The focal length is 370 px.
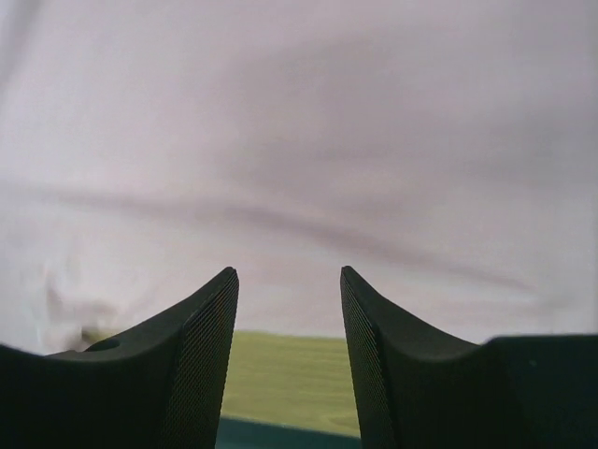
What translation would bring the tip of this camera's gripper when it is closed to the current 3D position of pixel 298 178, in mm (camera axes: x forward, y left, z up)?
(65, -4, 47)

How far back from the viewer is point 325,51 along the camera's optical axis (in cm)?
18.0

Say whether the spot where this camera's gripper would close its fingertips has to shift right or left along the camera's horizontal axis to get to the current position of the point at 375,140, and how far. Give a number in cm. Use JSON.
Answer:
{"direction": "right", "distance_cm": 4.4}

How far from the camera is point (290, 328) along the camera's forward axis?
0.879 feet

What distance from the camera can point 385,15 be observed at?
6.57 inches

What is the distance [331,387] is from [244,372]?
73 mm

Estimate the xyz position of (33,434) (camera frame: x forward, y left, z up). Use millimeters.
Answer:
(43, 31, -24)

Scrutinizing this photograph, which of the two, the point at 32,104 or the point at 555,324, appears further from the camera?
the point at 32,104

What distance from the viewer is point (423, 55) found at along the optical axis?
0.170 metres

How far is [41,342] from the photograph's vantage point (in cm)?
37.0

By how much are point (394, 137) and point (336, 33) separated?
0.188ft

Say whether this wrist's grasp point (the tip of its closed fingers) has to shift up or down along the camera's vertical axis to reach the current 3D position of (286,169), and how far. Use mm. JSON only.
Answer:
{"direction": "up", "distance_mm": 52}

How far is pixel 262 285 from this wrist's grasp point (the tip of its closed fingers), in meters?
0.112

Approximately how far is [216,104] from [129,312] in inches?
7.87

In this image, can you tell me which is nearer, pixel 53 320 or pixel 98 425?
pixel 98 425

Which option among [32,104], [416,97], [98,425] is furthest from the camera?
[32,104]

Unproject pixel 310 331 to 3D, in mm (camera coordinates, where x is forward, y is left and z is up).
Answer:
(264, -7, -74)

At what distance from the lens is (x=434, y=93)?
0.175 metres

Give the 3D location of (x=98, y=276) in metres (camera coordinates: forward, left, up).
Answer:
(0.300, 0.165, -0.040)

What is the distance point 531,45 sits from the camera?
15.7 cm

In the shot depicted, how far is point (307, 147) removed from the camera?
0.668 ft

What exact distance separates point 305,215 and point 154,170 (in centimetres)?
10.3

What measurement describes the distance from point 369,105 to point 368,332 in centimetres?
13.2

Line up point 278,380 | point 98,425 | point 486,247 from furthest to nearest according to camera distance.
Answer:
point 278,380, point 486,247, point 98,425

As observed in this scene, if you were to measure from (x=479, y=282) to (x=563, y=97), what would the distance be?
0.339 ft

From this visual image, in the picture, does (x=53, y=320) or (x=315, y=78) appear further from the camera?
(x=53, y=320)

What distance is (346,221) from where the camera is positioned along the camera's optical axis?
0.714 feet
